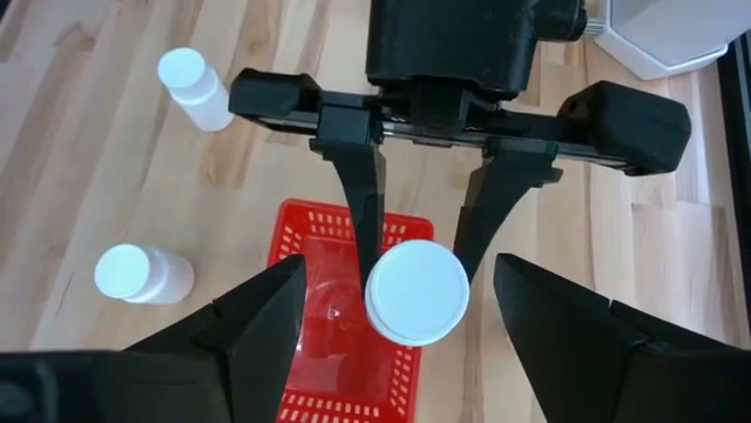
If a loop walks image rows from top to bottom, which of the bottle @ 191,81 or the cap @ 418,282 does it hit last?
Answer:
the cap
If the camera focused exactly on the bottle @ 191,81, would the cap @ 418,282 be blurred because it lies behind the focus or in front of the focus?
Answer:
in front of the focus
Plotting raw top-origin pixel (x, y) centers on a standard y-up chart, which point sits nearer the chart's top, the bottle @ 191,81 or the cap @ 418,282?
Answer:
the cap
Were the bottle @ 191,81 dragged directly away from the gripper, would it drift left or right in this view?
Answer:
left
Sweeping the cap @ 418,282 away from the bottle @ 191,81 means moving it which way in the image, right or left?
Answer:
right
